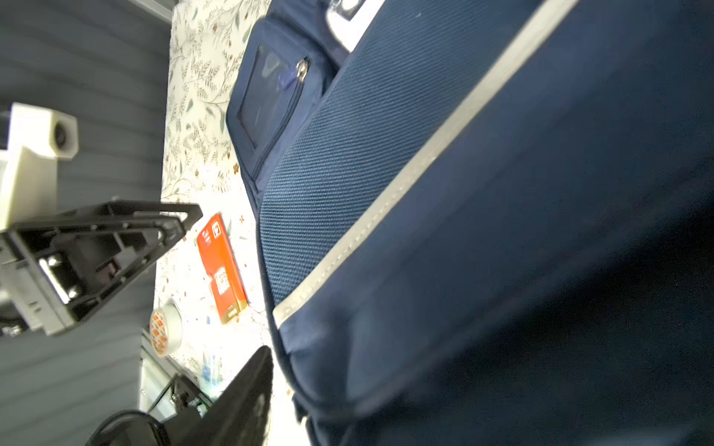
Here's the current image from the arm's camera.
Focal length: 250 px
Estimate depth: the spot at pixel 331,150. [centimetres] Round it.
About 12cm.
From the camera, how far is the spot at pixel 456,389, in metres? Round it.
About 0.07m.
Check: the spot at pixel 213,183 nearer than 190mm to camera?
No.
